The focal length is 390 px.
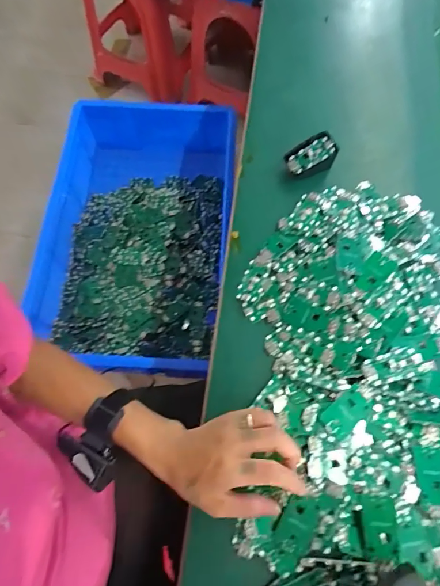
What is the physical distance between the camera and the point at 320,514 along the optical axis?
0.377m

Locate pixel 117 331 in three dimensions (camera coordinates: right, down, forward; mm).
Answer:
(-215, 82, 823)

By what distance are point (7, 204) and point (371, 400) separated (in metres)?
1.459

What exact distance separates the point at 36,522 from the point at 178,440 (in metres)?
0.156

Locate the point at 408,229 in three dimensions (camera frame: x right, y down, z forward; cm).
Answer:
(23.7, -8.0, 49.4)

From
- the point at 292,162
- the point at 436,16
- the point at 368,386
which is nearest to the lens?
the point at 368,386

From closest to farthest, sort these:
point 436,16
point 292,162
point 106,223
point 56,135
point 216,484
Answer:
point 216,484 < point 292,162 < point 436,16 < point 106,223 < point 56,135

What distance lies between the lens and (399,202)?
0.524 meters

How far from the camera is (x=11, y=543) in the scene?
350mm

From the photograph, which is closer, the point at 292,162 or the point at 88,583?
the point at 88,583

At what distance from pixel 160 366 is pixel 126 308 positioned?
0.652 ft

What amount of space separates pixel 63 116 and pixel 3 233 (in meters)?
0.509

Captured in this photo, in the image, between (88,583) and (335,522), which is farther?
(88,583)

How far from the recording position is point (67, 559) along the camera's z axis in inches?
16.53

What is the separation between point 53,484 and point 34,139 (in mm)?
1451

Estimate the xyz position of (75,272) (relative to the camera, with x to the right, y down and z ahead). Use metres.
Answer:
(-0.324, -0.046, 0.875)

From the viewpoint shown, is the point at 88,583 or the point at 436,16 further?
the point at 436,16

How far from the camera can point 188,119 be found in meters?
0.944

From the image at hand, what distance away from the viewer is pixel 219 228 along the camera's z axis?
36.53 inches

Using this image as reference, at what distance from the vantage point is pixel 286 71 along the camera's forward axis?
686 mm

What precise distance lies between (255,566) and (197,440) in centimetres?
13.4

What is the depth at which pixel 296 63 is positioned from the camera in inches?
26.82

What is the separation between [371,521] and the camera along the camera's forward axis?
0.366 m
